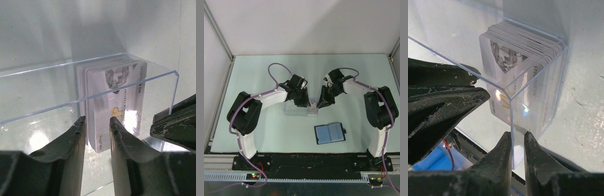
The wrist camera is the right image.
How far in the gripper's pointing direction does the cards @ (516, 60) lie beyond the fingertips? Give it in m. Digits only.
0.026
